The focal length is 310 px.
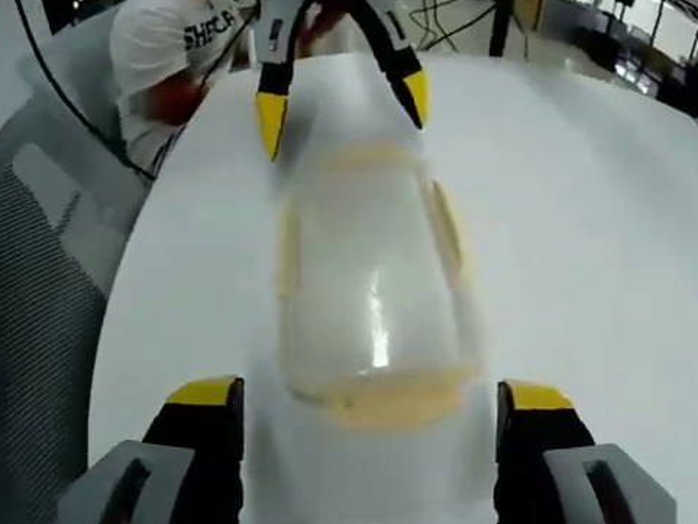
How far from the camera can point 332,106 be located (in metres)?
0.30

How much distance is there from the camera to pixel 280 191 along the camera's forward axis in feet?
0.77

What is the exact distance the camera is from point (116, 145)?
0.56 m

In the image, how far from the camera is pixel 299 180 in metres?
0.24

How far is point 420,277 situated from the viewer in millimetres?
184

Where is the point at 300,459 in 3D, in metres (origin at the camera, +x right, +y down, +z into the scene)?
(-0.026, 0.102, 0.133)

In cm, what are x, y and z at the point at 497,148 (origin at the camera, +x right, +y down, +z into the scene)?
(13.9, -10.6, 25.1)

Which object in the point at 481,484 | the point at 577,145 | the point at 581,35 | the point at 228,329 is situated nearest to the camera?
the point at 481,484

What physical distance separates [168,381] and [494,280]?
215 mm

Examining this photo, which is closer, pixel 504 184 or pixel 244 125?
pixel 504 184

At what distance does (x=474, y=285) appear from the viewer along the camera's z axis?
0.586ft

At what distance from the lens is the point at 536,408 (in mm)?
79

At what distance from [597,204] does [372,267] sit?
21.7 cm

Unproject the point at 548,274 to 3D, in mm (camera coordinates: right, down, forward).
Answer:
(135, 10, 178)

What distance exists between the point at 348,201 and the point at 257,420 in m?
0.16

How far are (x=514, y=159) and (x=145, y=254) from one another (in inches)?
13.07

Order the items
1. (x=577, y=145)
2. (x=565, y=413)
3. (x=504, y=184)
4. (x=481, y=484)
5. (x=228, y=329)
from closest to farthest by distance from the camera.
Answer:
1. (x=565, y=413)
2. (x=481, y=484)
3. (x=228, y=329)
4. (x=504, y=184)
5. (x=577, y=145)

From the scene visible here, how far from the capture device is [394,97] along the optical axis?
307mm

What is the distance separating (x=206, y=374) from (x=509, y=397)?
0.16 meters

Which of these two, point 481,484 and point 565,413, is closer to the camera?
point 565,413

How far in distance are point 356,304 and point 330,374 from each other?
43 millimetres

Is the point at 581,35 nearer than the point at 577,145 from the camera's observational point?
No

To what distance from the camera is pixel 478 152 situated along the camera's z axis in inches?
9.73
